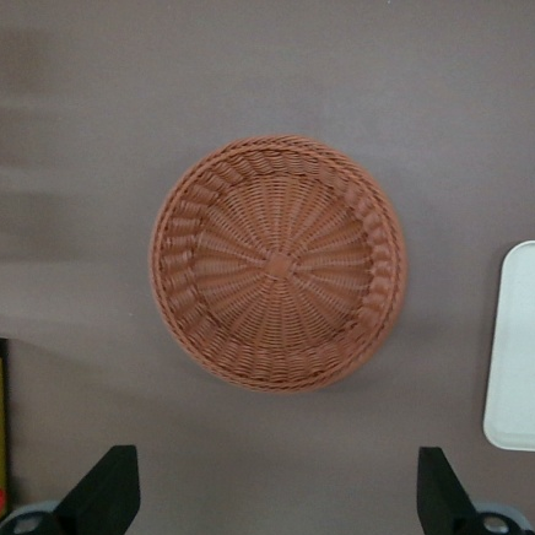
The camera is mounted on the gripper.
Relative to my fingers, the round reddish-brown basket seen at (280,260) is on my left.
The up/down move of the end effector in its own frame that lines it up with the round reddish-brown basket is 31 millimeters up.
